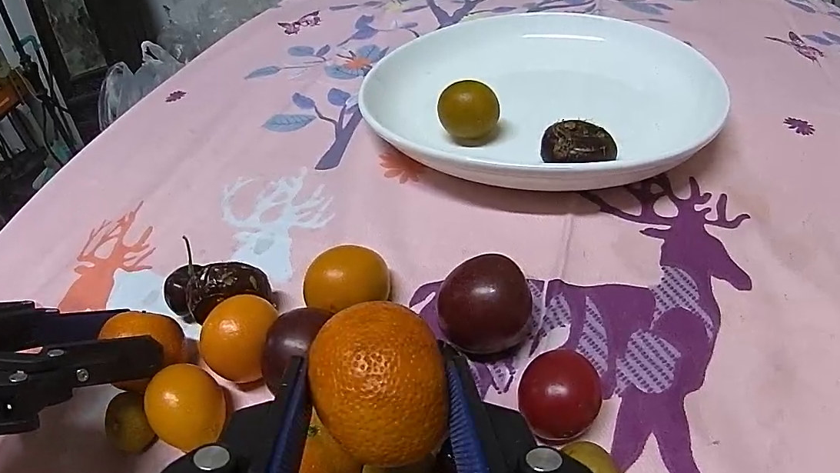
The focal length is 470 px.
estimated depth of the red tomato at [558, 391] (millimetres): 144
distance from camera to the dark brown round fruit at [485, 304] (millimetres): 168
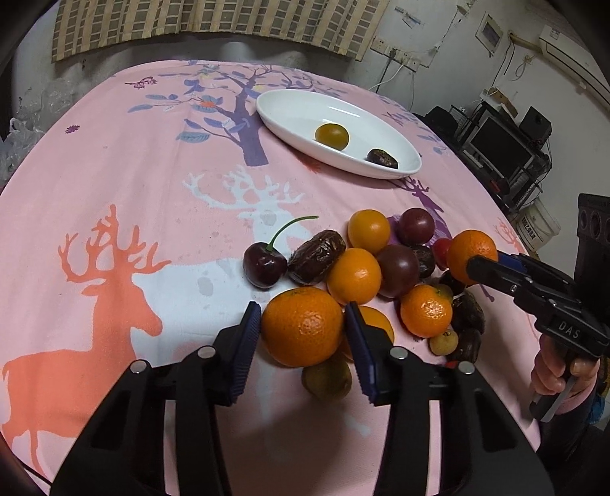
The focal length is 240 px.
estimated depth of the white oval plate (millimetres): 320
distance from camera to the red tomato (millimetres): 212
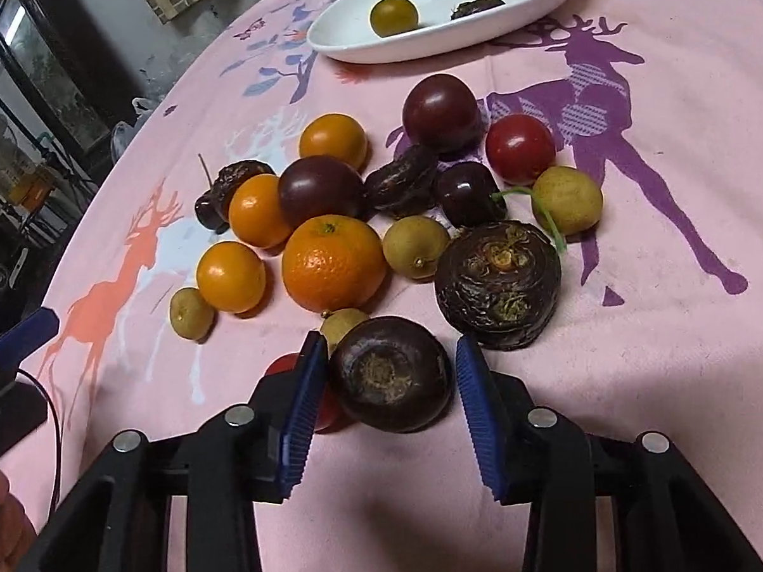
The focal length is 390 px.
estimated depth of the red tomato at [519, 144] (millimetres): 147
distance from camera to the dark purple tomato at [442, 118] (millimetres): 172
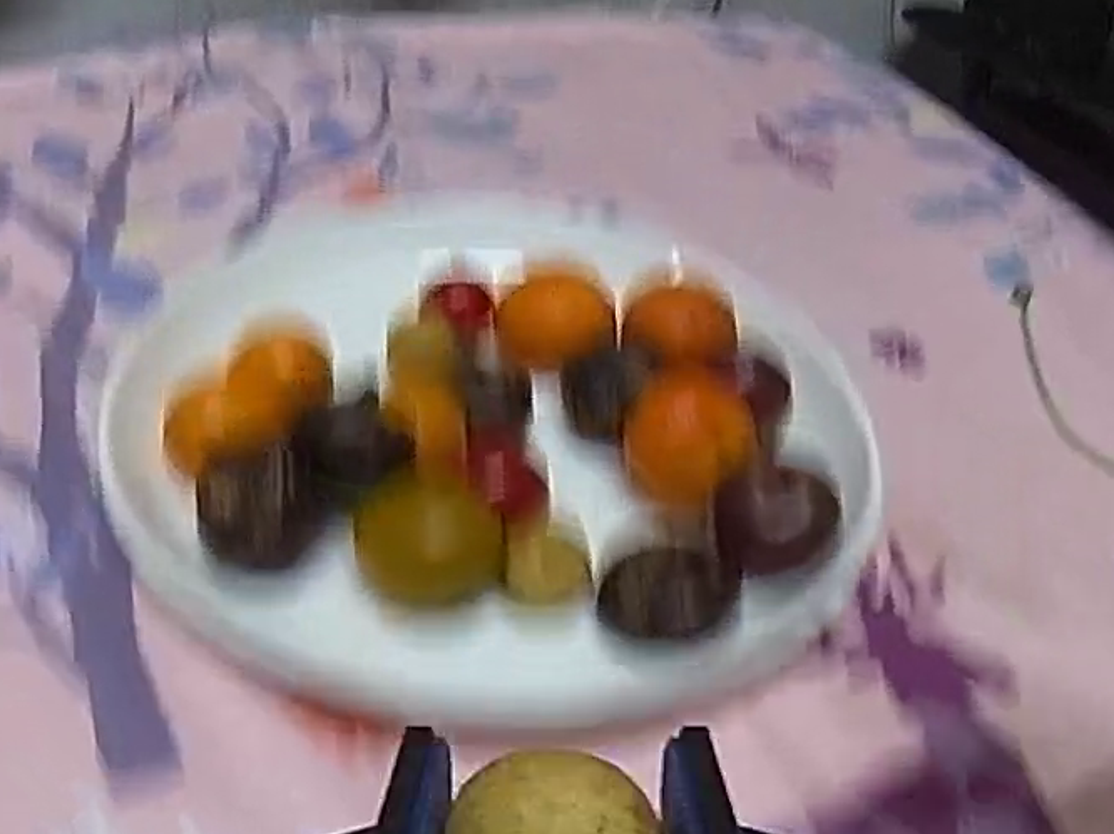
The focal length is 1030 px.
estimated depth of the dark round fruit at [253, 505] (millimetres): 276
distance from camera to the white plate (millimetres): 286
